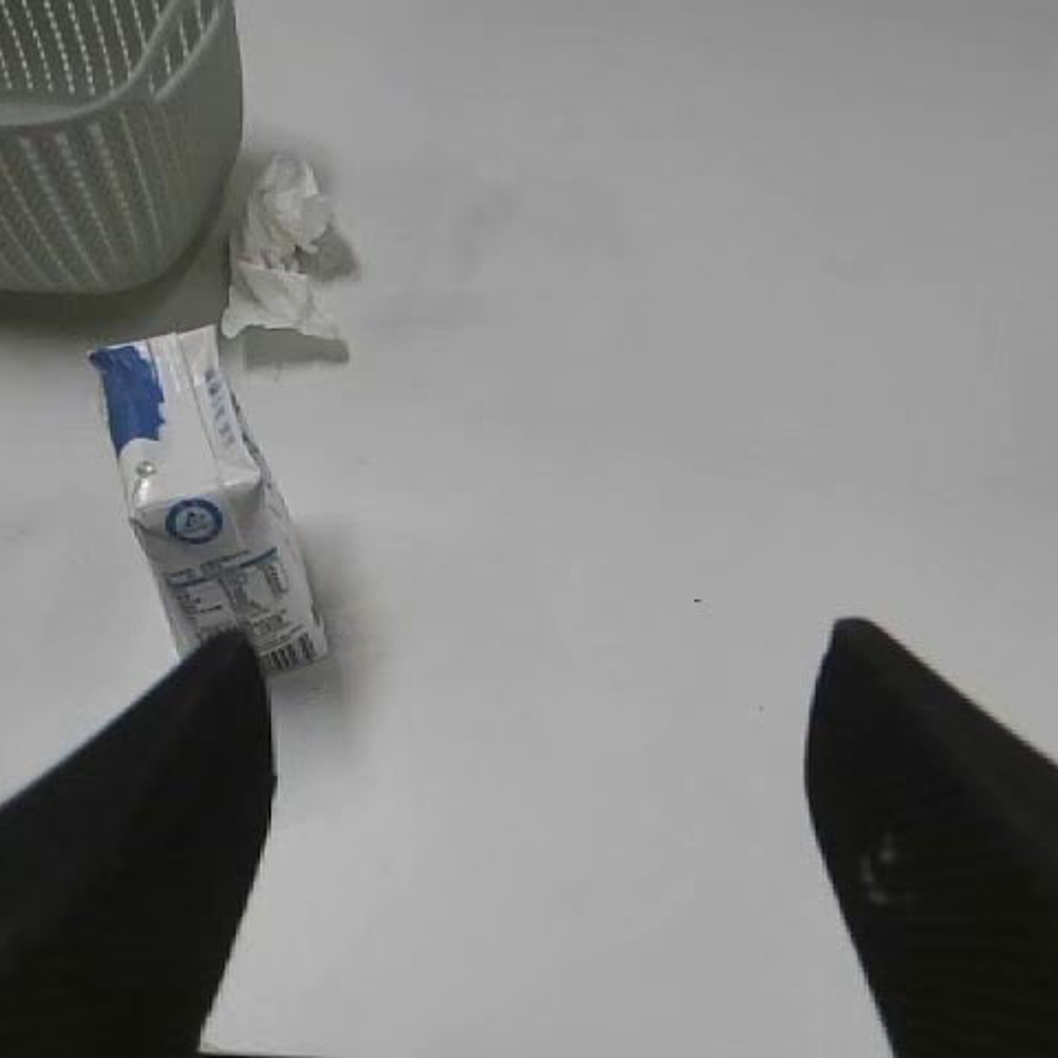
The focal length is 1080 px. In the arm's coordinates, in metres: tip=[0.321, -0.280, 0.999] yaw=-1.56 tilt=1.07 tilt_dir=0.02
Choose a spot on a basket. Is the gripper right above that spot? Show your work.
Basket: pixel (40, 144)
Where the gripper would land: below the picture
Error right in the picture ≈ -0.165 m
Error up in the picture ≈ 0.259 m
Picture right, in the arm's axes = (cos(yaw), sin(yaw)) = (cos(-1.56), sin(-1.56)) = (0.011, -1.000)
Picture up, in the arm's axes = (-sin(yaw), cos(yaw)) = (1.000, 0.011)
Move = error right × picture right + error up × picture up = -0.165 × (0.011, -1.000) + 0.259 × (1.000, 0.011) = (0.257, 0.168) m
Goal = tip + move = (0.321, -0.280) + (0.257, 0.168) = (0.578, -0.112) m
Length of the move = √(0.257² + 0.168²) = 0.307 m
Lined up (within 0.02 m)? 0.307 ≥ 0.02, so no
